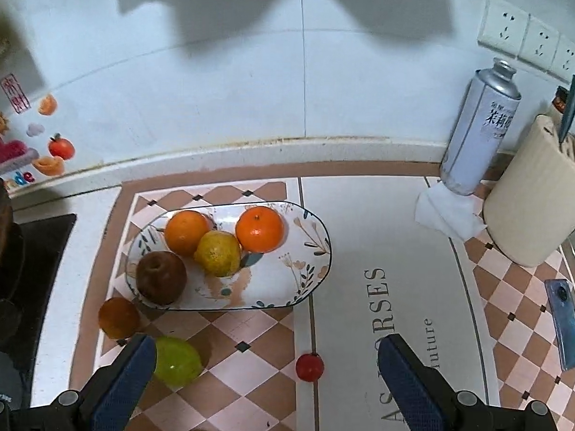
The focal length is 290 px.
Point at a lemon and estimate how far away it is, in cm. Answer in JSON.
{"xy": [219, 252], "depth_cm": 33.8}
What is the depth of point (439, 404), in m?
0.065
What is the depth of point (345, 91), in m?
0.373
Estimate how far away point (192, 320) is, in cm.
35.9
